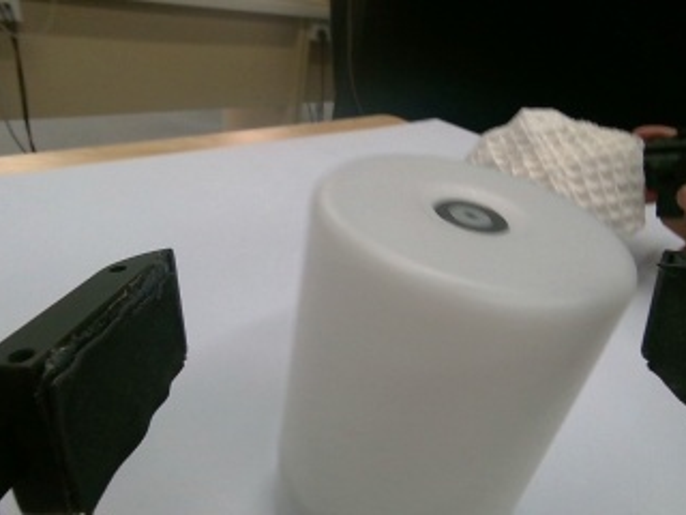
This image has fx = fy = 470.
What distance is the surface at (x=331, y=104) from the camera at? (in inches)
I'd estimate 83.9 inches.
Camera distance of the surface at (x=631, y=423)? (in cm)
Approximately 22.6 centimetres.
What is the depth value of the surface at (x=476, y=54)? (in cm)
Roughly 130.3 centimetres from the viewpoint.
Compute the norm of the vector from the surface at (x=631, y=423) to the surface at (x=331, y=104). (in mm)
I get 2068 millimetres.
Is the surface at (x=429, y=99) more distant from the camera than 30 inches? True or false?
true
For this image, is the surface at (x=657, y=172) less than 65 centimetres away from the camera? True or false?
true
